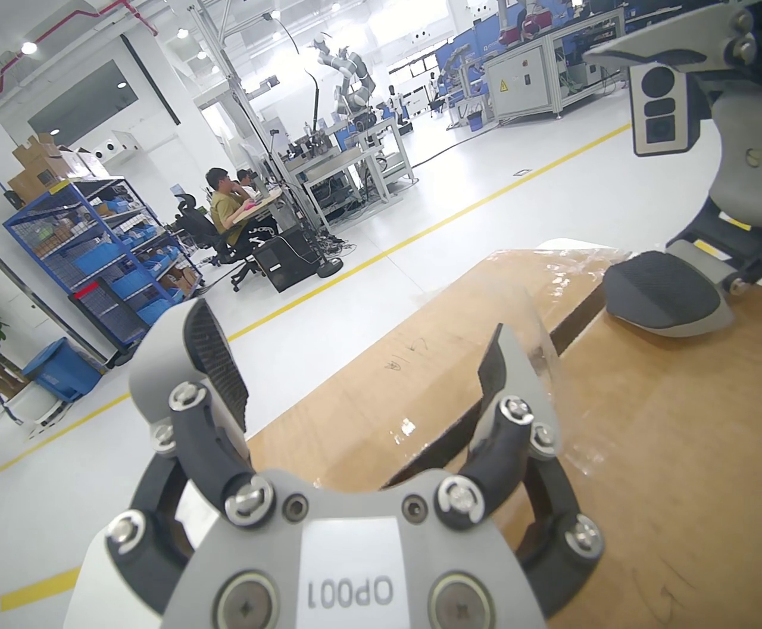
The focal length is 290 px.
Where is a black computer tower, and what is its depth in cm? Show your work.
Position in the image: (287, 258)
Edge pixels: (265, 273), (309, 245)
Span in the image = sqrt((309 - 265)^2 + (273 - 245)^2) = 52 px
True span: about 47.9 cm
Distance = focal length * true span / span in the image = 290 * 47.9 / 52 = 267.1 cm
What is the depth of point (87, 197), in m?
2.896
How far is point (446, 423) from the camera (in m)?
0.158
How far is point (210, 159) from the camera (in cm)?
486.8
